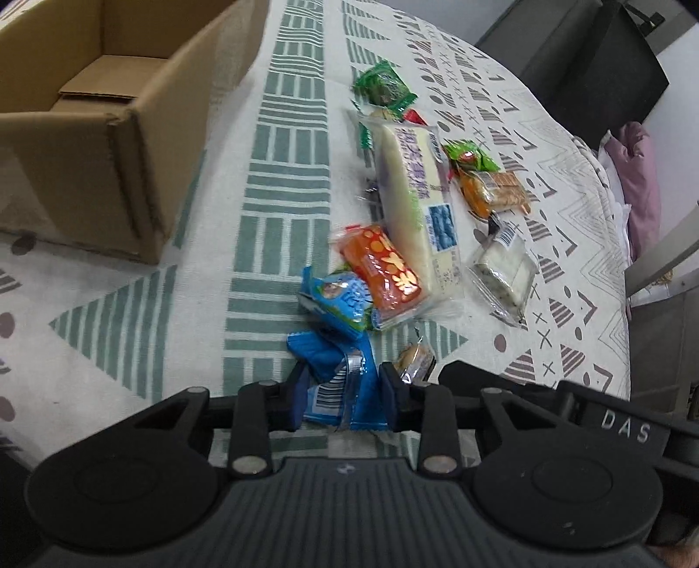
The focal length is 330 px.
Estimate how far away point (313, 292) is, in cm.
15.4
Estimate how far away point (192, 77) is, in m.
0.094
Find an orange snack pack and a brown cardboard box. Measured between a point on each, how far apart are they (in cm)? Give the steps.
Orange snack pack: at (367, 249), depth ≈ 17.9 cm
Brown cardboard box: at (105, 85), depth ≈ 16.0 cm
Difference across the image ≈ 23.9 cm
Depth difference = 17.9 − 16.0 = 1.9 cm
Total distance = √(difference across the image² + depth difference²) = √(23.9² + 1.9²) = 24.0 cm
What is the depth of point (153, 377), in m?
0.130
